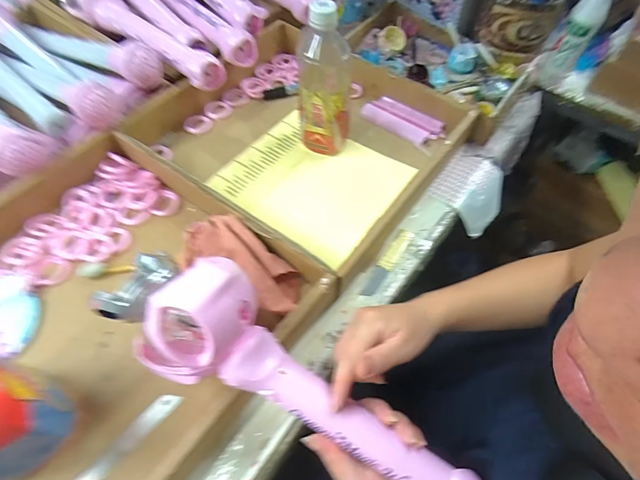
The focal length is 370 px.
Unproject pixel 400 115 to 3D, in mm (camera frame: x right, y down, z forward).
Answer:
(129, -194, 588)

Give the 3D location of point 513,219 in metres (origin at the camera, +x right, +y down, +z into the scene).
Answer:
(0.530, -0.054, 0.975)

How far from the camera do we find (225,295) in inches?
10.92

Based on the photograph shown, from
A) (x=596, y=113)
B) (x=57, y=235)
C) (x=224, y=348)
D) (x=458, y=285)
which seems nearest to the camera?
(x=224, y=348)

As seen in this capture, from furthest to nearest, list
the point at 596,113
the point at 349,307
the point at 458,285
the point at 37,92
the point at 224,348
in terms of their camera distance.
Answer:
the point at 596,113
the point at 37,92
the point at 349,307
the point at 458,285
the point at 224,348

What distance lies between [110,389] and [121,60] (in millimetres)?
422

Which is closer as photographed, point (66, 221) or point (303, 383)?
point (303, 383)

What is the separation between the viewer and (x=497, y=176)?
1.777ft

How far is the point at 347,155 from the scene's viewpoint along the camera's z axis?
0.56 meters

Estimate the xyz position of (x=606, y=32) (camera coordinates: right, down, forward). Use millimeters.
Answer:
(544, -391, 690)

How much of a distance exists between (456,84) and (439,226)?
297 millimetres

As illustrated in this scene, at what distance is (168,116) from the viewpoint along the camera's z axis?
1.869ft

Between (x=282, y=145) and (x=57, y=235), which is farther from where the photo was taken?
(x=282, y=145)

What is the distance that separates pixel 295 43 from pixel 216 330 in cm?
57.1

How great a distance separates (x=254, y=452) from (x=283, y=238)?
0.26 meters

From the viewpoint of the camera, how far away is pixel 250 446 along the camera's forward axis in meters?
0.43

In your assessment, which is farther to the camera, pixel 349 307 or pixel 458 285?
pixel 349 307

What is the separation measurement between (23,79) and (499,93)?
0.71m

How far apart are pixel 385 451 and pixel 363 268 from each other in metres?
0.21

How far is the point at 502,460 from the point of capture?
0.893 feet

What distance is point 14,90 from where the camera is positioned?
0.54 m

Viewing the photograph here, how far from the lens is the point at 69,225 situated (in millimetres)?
484

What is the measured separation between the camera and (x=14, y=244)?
462 mm
